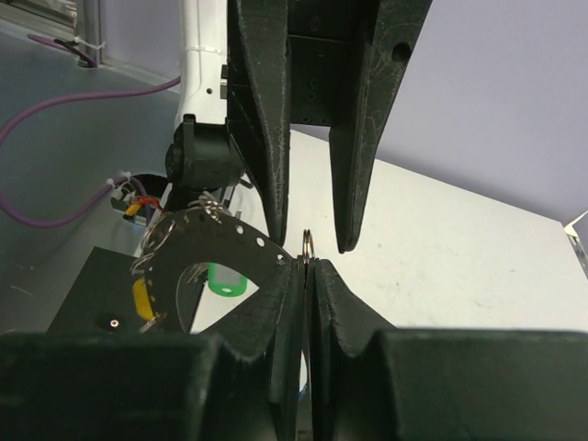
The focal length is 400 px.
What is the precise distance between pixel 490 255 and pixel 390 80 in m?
0.646

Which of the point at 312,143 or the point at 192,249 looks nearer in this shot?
the point at 192,249

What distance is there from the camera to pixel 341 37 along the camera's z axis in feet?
0.564

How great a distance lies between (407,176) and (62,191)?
1.917 feet

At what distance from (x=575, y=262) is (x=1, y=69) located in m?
1.075

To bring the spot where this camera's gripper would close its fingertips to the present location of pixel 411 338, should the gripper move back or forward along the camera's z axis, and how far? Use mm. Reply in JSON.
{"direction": "back", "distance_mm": 116}

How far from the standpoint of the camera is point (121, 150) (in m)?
0.592

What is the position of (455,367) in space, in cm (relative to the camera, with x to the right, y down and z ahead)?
(1.3, 1.2, 3.2)

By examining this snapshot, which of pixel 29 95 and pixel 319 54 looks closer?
pixel 319 54

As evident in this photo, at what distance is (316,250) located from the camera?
585 millimetres

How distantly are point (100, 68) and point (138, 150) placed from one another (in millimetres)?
208

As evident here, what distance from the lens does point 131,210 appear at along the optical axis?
51.1 centimetres

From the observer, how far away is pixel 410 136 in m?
0.768

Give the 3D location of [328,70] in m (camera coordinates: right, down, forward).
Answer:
(0.016, -0.070, 0.185)

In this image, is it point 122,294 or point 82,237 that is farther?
point 82,237

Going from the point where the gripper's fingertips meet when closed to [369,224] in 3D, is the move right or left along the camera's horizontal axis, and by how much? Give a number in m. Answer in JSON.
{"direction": "right", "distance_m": 0.122}

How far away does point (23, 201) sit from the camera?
1.609 feet

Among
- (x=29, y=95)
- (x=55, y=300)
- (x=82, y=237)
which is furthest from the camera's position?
(x=29, y=95)

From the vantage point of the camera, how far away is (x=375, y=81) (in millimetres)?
153

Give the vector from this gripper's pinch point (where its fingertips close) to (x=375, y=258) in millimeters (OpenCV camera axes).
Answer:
(122, 41, 460)

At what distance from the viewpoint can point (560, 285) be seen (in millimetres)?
714

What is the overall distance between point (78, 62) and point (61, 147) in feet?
0.698

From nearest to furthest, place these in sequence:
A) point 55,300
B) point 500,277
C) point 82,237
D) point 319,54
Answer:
point 319,54 < point 55,300 < point 82,237 < point 500,277

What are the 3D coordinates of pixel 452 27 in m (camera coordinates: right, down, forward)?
(0.250, -0.303, 0.609)

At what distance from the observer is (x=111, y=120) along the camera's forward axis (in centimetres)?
62.3

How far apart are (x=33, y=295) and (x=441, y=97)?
671 millimetres

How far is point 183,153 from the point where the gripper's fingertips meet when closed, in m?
0.329
